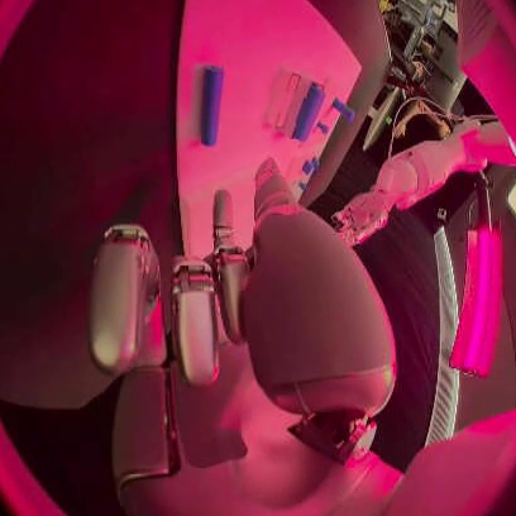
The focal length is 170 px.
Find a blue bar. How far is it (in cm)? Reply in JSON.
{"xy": [211, 76], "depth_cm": 9.1}
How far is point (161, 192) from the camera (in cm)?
14.1
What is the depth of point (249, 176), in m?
0.23
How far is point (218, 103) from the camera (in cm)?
10.7
